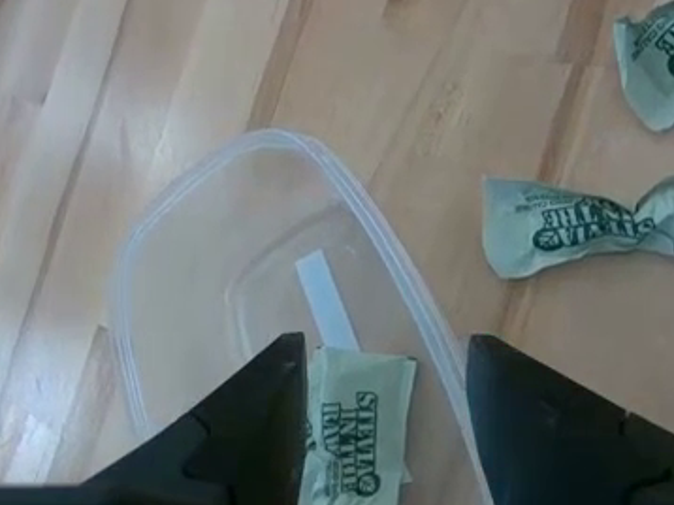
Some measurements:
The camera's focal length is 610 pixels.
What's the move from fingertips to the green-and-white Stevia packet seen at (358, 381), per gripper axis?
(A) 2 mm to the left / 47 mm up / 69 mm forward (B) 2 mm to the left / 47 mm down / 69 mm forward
B

